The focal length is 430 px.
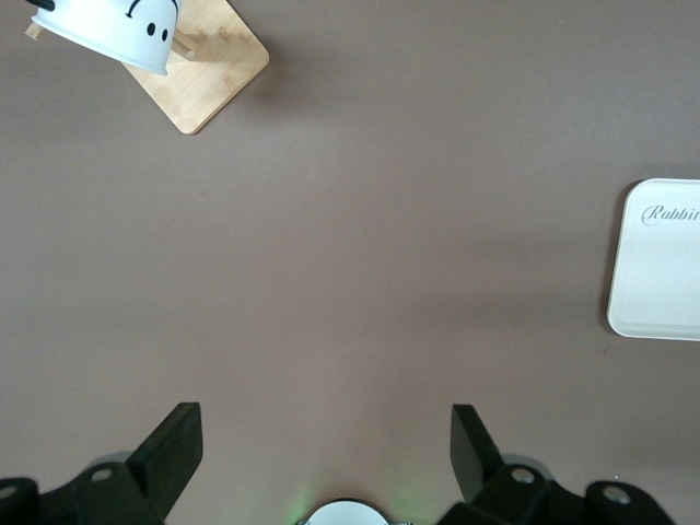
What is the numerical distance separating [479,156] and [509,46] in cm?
14.2

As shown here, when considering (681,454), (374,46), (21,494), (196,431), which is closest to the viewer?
(21,494)

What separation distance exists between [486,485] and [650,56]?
2.085ft

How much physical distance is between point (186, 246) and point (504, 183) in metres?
0.459

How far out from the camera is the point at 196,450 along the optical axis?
147 mm

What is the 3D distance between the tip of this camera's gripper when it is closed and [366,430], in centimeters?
53.0

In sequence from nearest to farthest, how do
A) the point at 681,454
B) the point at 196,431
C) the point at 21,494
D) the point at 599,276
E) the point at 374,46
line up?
the point at 21,494, the point at 196,431, the point at 374,46, the point at 599,276, the point at 681,454

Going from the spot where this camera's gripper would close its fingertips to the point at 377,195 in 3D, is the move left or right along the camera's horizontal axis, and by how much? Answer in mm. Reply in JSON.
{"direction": "right", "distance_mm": 44}

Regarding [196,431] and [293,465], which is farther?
[293,465]

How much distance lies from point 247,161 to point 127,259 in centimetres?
23.6

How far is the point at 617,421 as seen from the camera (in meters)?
0.631

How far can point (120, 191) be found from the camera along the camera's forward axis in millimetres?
609

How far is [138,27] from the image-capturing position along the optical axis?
0.305 meters

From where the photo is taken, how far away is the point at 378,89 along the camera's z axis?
22.07 inches

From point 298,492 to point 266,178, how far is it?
50.1 centimetres

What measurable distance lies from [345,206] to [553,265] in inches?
11.97

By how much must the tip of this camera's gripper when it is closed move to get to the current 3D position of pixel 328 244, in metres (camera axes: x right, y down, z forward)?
(-0.025, -0.094, 0.441)

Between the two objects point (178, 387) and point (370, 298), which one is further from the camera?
point (178, 387)

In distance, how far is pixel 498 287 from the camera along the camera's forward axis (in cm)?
60.2

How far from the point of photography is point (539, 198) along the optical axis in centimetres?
57.5

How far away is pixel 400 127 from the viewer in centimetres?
56.8

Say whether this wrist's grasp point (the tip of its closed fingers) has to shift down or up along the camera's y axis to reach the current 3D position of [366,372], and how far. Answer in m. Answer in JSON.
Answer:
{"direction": "down", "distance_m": 0.096}

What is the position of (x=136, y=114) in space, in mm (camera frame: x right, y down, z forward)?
(-303, -213, 586)

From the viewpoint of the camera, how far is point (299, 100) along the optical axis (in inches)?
22.43

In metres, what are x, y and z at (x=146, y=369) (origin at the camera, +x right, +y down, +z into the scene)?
(-0.325, 0.160, 0.660)

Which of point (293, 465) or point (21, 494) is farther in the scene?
point (293, 465)

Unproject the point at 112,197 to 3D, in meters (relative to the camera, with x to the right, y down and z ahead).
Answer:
(-0.350, -0.101, 0.611)
